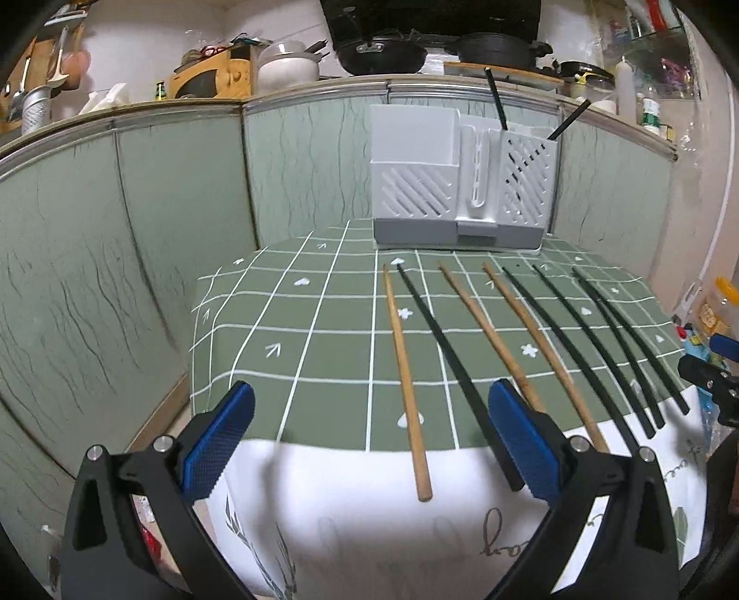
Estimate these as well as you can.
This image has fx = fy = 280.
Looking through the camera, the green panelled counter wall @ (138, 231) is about 446 mm away.
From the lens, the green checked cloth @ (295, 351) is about 200 mm away.
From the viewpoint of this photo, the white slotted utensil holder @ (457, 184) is 306 mm away.
